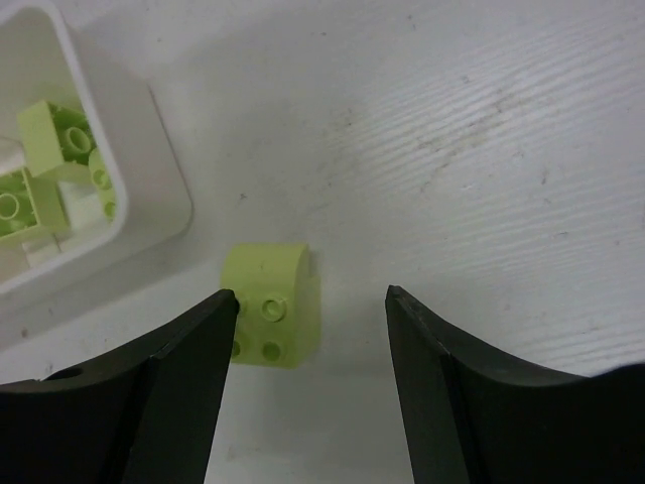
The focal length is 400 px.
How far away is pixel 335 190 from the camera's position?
0.597 feet

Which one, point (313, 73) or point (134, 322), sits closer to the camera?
point (313, 73)

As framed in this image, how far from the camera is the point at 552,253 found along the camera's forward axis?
0.161m

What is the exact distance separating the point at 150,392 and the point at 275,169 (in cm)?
12.9

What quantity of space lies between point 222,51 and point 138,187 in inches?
3.38

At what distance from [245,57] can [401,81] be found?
7.5 cm

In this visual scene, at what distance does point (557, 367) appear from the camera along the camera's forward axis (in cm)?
16.3

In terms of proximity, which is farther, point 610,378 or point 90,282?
point 90,282

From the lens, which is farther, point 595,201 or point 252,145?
point 252,145

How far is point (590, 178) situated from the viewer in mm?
157

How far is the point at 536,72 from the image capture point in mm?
159

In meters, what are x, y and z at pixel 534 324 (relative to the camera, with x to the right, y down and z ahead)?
(0.087, 0.033, 0.164)

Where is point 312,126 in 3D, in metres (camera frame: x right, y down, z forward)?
(-0.005, -0.054, 0.183)

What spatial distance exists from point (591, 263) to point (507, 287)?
33 mm

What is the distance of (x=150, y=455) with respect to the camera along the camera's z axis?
7.6cm

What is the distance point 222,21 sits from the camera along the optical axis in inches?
7.53

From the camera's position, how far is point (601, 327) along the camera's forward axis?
0.520 feet

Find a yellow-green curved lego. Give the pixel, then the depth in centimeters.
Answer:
(270,308), 14.5 centimeters
